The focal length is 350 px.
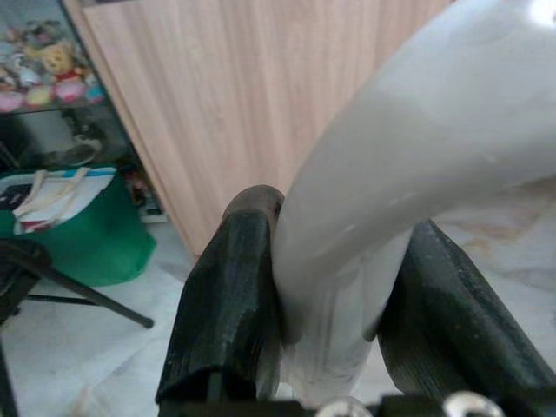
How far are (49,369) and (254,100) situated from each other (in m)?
0.804

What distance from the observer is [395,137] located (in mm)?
63

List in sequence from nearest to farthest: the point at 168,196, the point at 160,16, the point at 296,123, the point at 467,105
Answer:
the point at 467,105, the point at 160,16, the point at 296,123, the point at 168,196

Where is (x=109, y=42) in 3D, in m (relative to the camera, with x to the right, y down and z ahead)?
(-0.265, -0.252, 0.553)

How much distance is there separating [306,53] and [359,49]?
83 mm

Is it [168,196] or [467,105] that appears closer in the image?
[467,105]

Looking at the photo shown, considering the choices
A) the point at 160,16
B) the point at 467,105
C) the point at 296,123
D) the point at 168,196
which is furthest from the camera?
the point at 168,196

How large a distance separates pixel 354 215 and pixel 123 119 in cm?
67.6

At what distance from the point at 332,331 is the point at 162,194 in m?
0.774

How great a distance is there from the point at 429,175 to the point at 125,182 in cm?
105.8

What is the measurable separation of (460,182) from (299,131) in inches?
24.19

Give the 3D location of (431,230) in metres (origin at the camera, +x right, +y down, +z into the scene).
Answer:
(0.029, 0.005, 0.068)

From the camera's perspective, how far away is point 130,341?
2.876ft

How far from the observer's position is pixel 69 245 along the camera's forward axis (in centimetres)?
85.9

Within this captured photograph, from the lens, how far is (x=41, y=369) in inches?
33.51

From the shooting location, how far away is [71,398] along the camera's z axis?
806 mm

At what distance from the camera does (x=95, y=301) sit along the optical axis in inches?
28.40

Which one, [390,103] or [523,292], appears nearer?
[390,103]

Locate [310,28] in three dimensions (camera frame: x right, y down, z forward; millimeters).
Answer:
(49, -265, 535)

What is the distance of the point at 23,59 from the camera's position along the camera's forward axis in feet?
3.085

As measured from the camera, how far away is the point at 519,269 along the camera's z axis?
90.0 centimetres

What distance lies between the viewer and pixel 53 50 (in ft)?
2.888

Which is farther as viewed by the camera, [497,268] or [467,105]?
[497,268]
